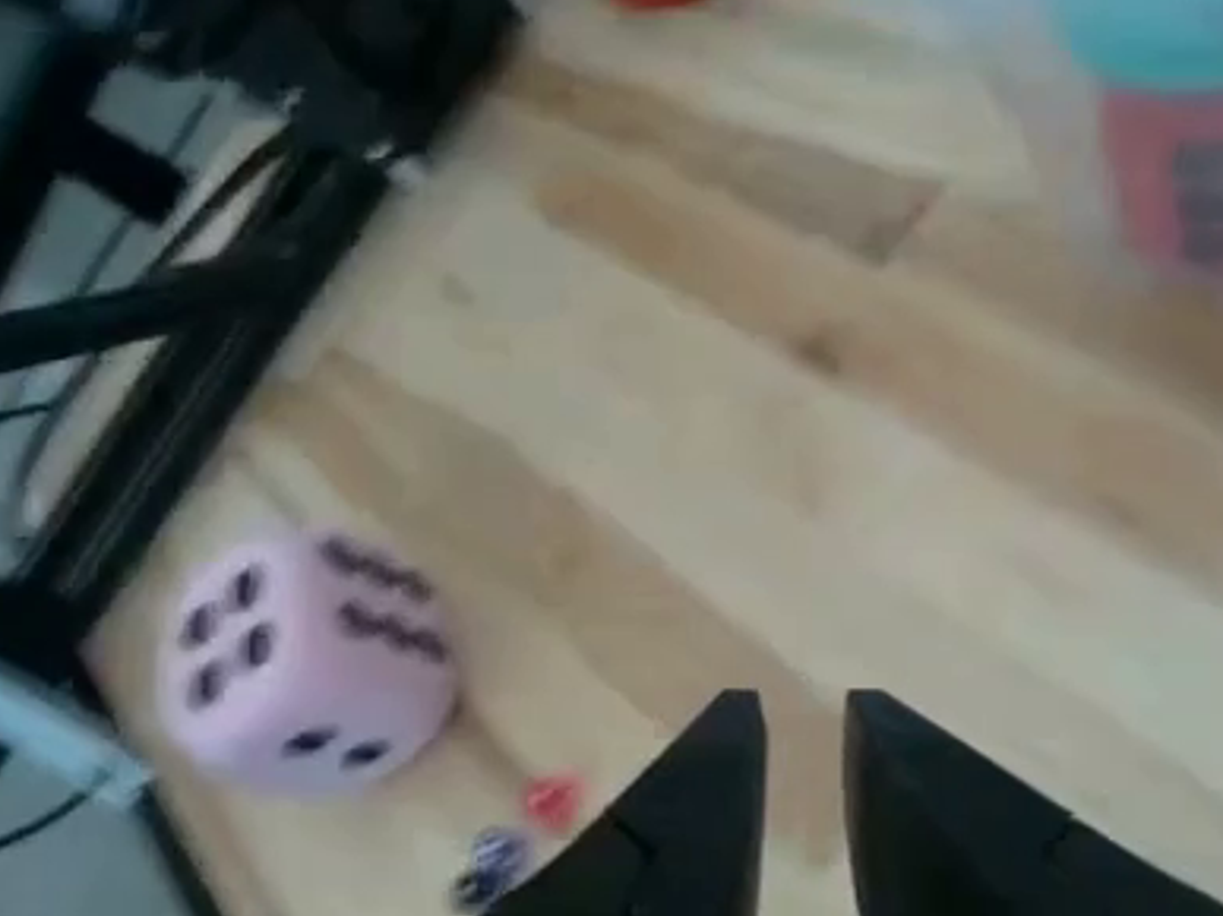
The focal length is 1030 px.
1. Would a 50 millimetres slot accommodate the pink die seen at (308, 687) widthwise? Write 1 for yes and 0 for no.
0
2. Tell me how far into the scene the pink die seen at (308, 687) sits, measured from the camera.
35 centimetres.
